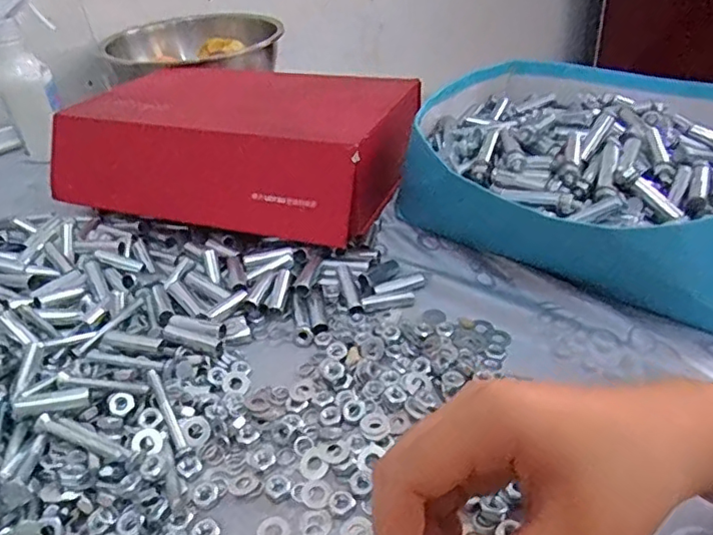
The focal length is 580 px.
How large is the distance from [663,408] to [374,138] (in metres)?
0.30

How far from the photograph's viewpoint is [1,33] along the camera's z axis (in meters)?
0.61

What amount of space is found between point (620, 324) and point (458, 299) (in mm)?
108

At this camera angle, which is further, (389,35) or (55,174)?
(389,35)

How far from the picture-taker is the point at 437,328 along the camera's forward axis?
1.299ft

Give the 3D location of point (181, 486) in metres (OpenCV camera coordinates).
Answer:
(-0.092, 0.116, 0.305)

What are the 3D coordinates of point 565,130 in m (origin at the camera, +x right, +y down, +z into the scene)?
(0.168, -0.110, 0.466)

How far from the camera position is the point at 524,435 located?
186mm

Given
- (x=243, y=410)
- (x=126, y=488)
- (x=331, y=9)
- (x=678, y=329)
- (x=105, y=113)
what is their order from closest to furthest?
(x=126, y=488)
(x=243, y=410)
(x=678, y=329)
(x=105, y=113)
(x=331, y=9)

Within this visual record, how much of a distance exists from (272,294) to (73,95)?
1.865 ft

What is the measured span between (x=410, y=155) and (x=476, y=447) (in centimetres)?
30.9

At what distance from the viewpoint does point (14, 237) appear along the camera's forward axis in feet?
1.69

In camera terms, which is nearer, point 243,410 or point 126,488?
point 126,488

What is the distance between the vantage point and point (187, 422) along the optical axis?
33.6cm

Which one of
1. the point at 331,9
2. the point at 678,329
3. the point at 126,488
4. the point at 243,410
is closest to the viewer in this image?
the point at 126,488

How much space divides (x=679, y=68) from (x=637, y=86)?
6.360 ft

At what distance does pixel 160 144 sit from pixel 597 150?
351mm

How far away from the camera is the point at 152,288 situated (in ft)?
1.41

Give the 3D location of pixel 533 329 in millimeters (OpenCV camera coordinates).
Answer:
(119, 41, 388)

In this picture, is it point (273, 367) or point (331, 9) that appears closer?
point (273, 367)

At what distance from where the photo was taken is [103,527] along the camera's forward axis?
29.2 centimetres

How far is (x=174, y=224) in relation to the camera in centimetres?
52.0

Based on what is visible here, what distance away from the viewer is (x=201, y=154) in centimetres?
47.6
